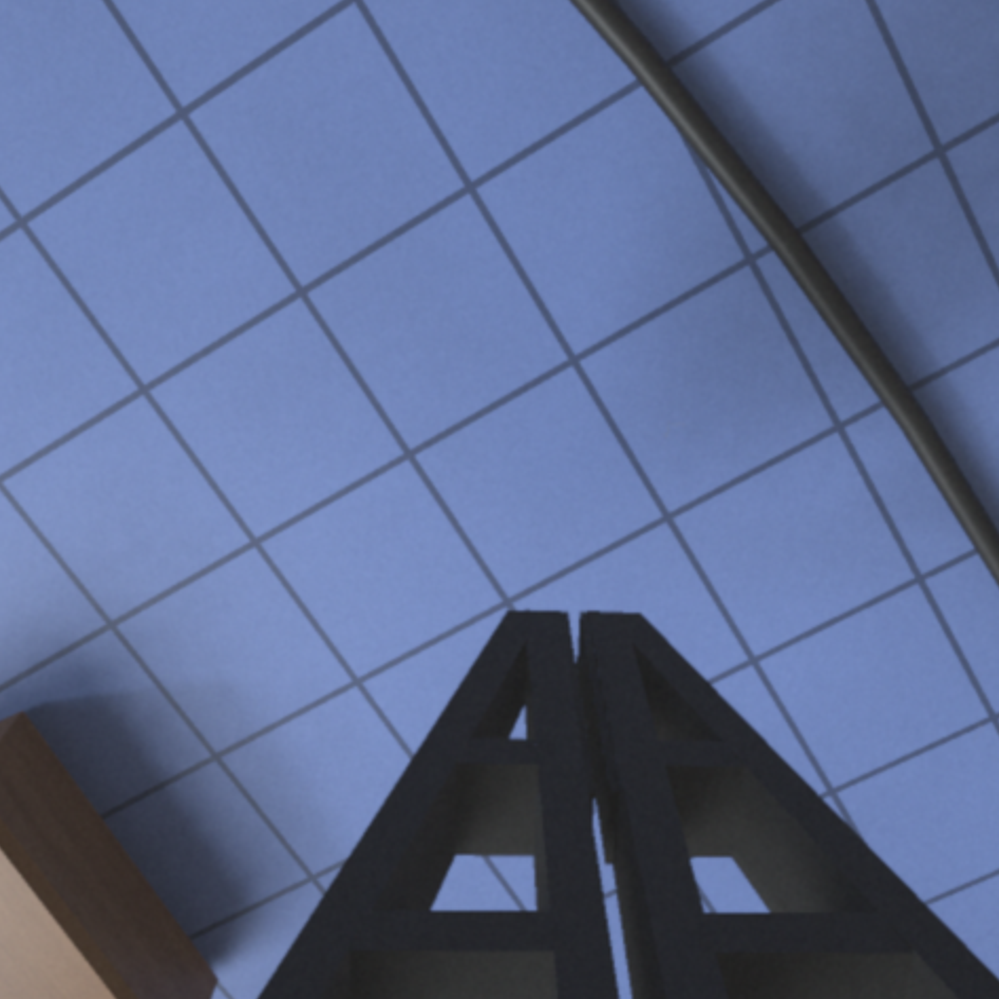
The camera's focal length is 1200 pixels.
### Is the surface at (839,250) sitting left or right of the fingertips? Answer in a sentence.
I'd say right.

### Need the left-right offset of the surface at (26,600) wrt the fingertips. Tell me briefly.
0.062 m left, roughly.

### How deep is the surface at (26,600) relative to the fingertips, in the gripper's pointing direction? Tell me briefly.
Still 0.026 m.

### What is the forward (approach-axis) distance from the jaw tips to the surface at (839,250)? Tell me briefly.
Roughly 0.021 m ahead of the tips.

